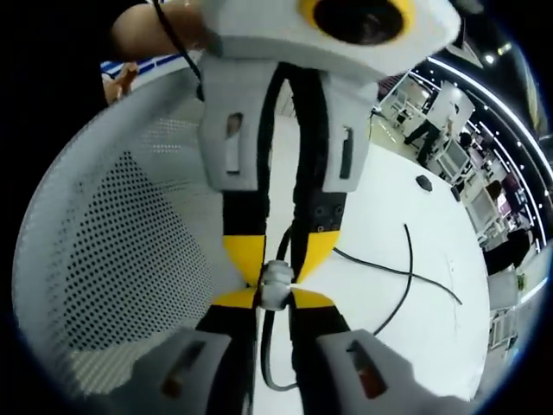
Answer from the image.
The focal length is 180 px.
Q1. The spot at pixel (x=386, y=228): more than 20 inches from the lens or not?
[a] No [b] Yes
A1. a

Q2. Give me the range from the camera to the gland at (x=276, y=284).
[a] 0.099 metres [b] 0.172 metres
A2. a

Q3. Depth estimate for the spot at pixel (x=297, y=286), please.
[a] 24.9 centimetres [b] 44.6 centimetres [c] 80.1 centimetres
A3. a

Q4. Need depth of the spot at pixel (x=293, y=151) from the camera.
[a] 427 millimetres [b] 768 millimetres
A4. a

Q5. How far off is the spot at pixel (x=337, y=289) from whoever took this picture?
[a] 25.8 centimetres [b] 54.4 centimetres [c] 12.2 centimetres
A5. a

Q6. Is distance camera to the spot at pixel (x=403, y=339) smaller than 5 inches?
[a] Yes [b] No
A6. b

